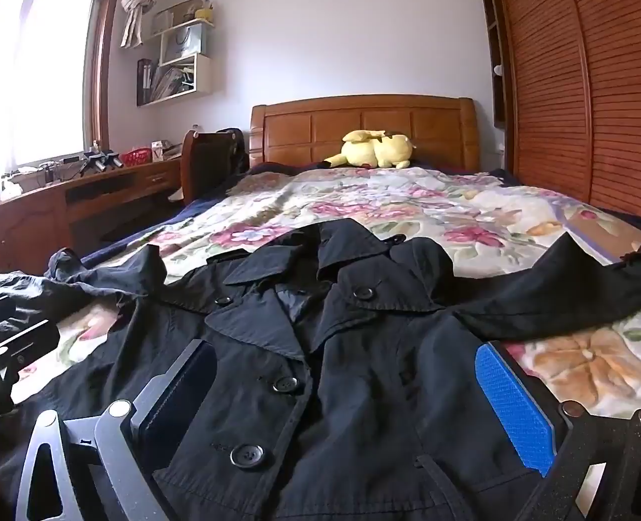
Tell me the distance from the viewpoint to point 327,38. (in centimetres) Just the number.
160.7

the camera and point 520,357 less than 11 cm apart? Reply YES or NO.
NO

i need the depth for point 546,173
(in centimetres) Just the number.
98.7

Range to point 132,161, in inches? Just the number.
60.7

